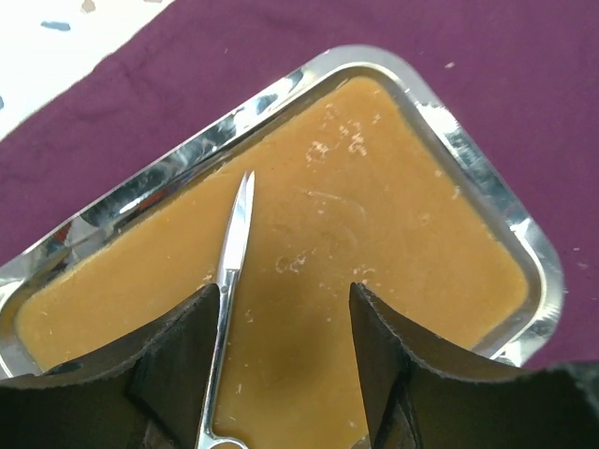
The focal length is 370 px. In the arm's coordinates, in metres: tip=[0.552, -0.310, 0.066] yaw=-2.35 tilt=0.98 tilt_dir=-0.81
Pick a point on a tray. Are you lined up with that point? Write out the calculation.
Tray: at (90, 229)
Spot straight below the gripper: (285, 285)
Offset right in the picture ≈ -0.094 m
Offset up in the picture ≈ 0.027 m
Picture right, in the arm's axes = (cos(yaw), sin(yaw)) = (cos(-2.35), sin(-2.35)) = (-0.703, -0.711)
Picture up, in the arm's axes = (-sin(yaw), cos(yaw)) = (0.711, -0.703)
Move = offset right × picture right + offset up × picture up = -0.094 × (-0.703, -0.711) + 0.027 × (0.711, -0.703) = (0.085, 0.048) m
Goal = tip + move = (0.552, -0.310) + (0.085, 0.048) = (0.637, -0.262) m
Length of the move = √(0.085² + 0.048²) = 0.098 m
Lined up (within 0.02 m)? 0.098 ≥ 0.02, so no
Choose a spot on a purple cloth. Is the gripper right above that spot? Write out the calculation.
Purple cloth: at (520, 88)
Spot straight below the gripper: (285, 285)
Offset right in the picture ≈ 0.136 m
Offset up in the picture ≈ 0.113 m
Picture right, in the arm's axes = (cos(yaw), sin(yaw)) = (cos(-2.35), sin(-2.35)) = (-0.703, -0.711)
Picture up, in the arm's axes = (-sin(yaw), cos(yaw)) = (0.711, -0.703)
Move = offset right × picture right + offset up × picture up = 0.136 × (-0.703, -0.711) + 0.113 × (0.711, -0.703) = (-0.015, -0.176) m
Goal = tip + move = (0.552, -0.310) + (-0.015, -0.176) = (0.537, -0.486) m
Length of the move = √((-0.015)² + (-0.176)²) = 0.177 m
Lined up (within 0.02 m)? 0.177 ≥ 0.02, so no
